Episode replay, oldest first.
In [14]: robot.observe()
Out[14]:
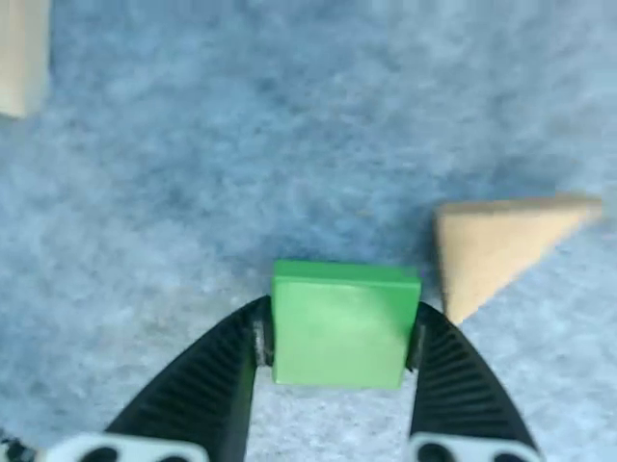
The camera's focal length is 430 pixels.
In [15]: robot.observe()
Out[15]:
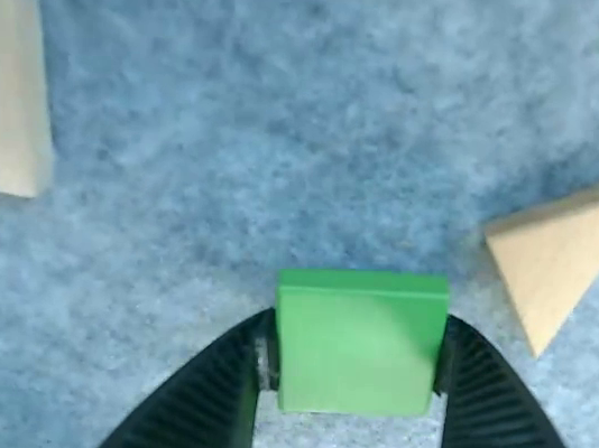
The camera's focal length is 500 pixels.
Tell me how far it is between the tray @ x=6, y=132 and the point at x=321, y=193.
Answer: About 0.067 m
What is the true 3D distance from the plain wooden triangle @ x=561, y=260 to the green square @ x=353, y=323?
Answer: About 0.047 m
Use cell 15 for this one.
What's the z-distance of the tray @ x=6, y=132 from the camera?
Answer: About 0.110 m
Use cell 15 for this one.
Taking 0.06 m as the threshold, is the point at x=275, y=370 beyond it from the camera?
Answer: Yes
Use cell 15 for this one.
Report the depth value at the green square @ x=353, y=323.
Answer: About 0.106 m
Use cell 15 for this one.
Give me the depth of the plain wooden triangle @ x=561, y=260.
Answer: About 0.105 m
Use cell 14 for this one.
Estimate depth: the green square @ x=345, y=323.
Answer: About 0.110 m
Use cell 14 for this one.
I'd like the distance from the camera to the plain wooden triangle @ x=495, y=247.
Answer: About 0.109 m
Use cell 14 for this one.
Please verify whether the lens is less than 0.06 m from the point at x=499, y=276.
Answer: No
